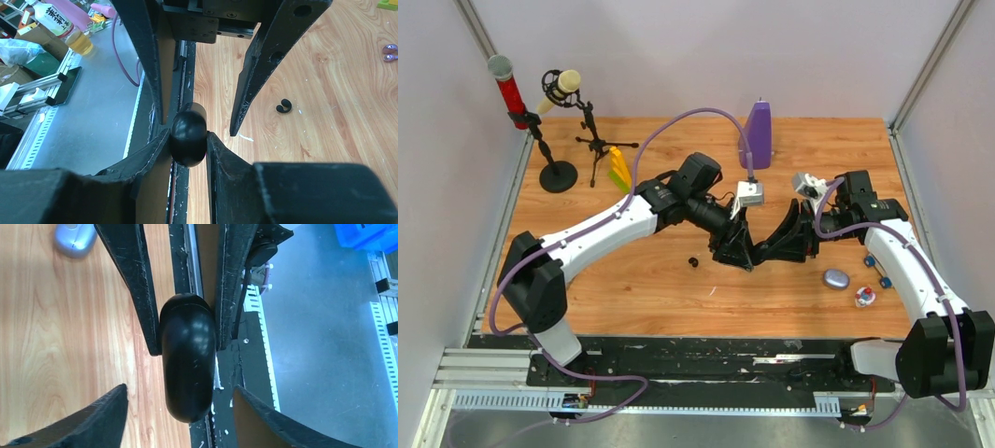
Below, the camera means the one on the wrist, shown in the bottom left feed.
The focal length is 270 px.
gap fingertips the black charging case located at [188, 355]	0.047m
